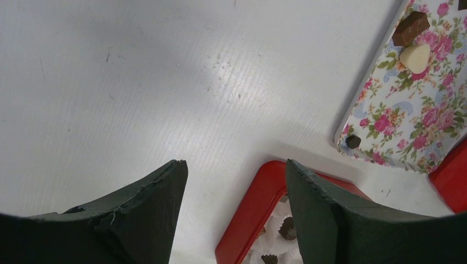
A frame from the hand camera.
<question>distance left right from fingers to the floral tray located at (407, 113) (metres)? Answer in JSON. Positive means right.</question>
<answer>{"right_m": 0.241}</answer>
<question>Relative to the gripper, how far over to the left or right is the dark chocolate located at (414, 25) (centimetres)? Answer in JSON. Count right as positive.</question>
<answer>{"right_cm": 19.9}</answer>
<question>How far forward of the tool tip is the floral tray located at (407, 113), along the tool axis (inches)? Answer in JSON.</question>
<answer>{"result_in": 6.1}</answer>
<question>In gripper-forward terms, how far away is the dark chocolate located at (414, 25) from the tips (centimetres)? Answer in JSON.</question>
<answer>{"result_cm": 18.3}</answer>
